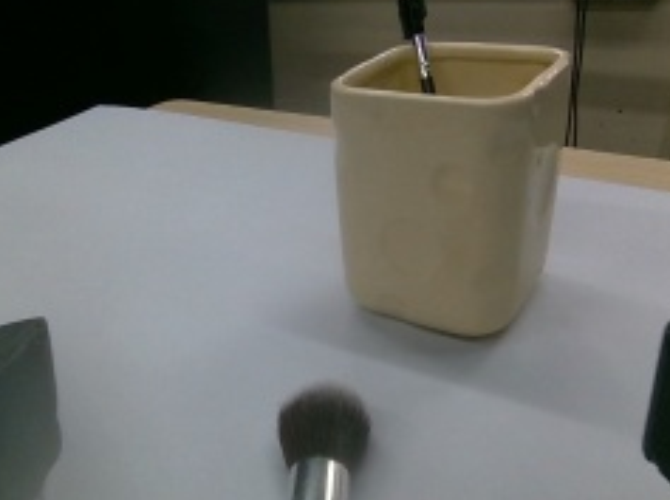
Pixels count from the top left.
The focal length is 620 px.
Would a gripper entering from the right border of the photo reach the cup sooner than one entering from the left border?
yes
If this photo were printed as a transparency, would the cup appear on the left or right when viewed face-up?
right
